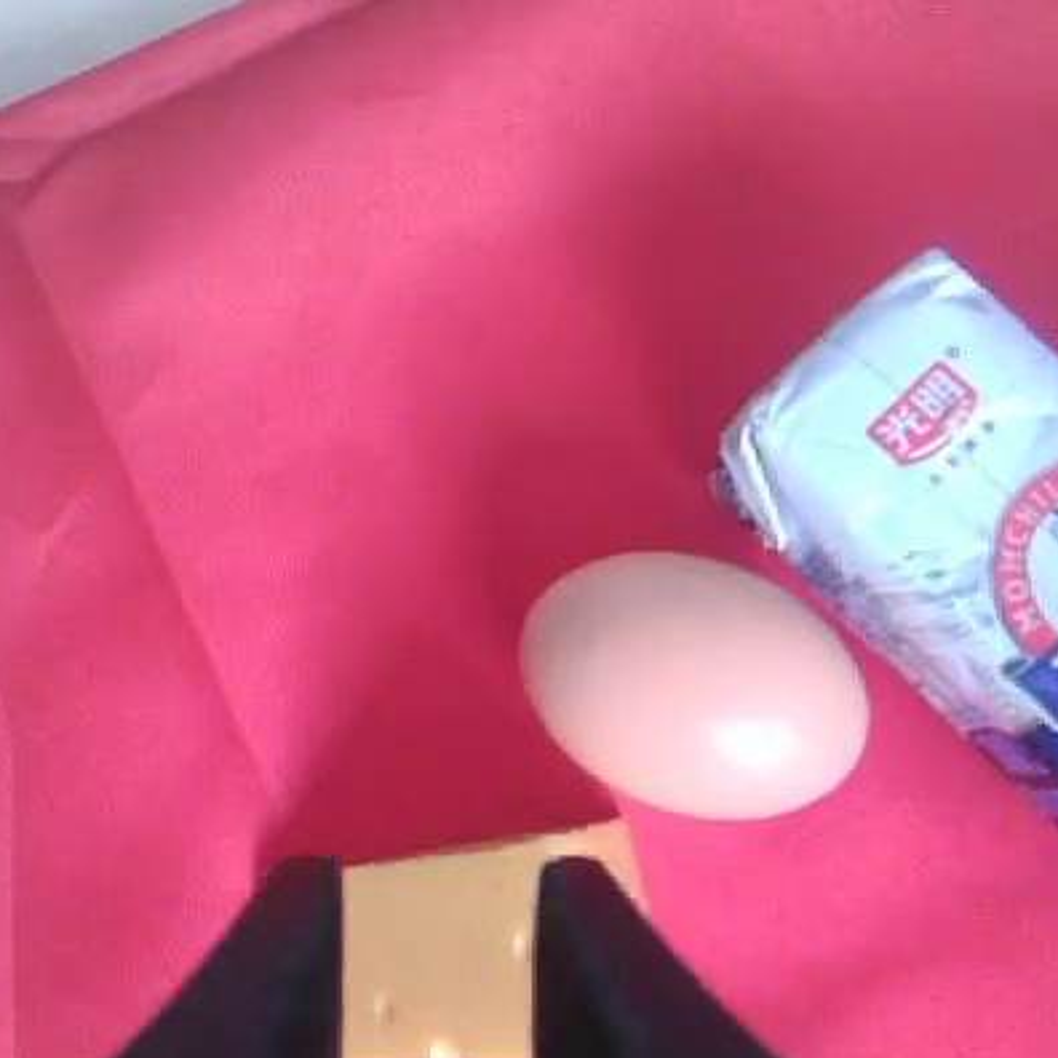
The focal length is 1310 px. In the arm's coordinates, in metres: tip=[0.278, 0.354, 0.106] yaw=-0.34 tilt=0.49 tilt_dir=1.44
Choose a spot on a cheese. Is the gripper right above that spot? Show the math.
Cheese: at (444, 971)
Where the gripper would land: (491, 871)
Gap right in the image: about -0.007 m
Gap up in the image: about -0.016 m
Image right, in the arm's axes = (cos(yaw), sin(yaw)) = (cos(-0.34), sin(-0.34)) = (0.943, -0.333)
Image up, in the arm's axes = (-sin(yaw), cos(yaw)) = (0.333, 0.943)
Move = gap right * image right + gap up * image up = -0.007 * (0.943, -0.333) + (-0.016) * (0.333, 0.943) = (-0.012, -0.013) m
Goal = tip + move = (0.278, 0.354) + (-0.012, -0.013) = (0.266, 0.341) m
Distance to move = sqrt((-0.012)^2 + (-0.013)^2) = 0.018 m
Lined up (within 0.02 m)? 0.018 < 0.02, so yes
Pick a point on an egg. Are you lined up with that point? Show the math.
Egg: at (693, 682)
Where the gripper would land: (491, 871)
Gap right in the image: about 0.033 m
Gap up in the image: about 0.031 m
Image right, in the arm's axes = (cos(yaw), sin(yaw)) = (cos(-0.34), sin(-0.34)) = (0.943, -0.333)
Image up, in the arm's axes = (-sin(yaw), cos(yaw)) = (0.333, 0.943)
Move = gap right * image right + gap up * image up = 0.033 * (0.943, -0.333) + 0.031 * (0.333, 0.943) = (0.041, 0.018) m
Goal = tip + move = (0.278, 0.354) + (0.041, 0.018) = (0.319, 0.372) m
Distance to move = sqrt(0.041^2 + 0.018^2) = 0.045 m
Lined up (within 0.02 m)? 0.045 >= 0.02, so no
